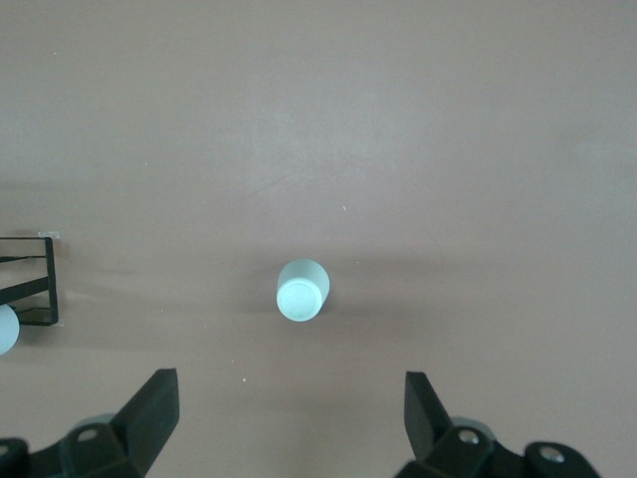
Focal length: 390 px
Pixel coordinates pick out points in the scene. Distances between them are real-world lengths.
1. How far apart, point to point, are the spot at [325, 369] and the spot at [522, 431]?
around 0.314 meters
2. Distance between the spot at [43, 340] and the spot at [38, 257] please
around 0.129 meters
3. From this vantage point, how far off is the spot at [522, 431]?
around 0.580 meters
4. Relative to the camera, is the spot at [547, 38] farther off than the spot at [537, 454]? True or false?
true
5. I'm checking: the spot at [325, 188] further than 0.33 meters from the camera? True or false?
true
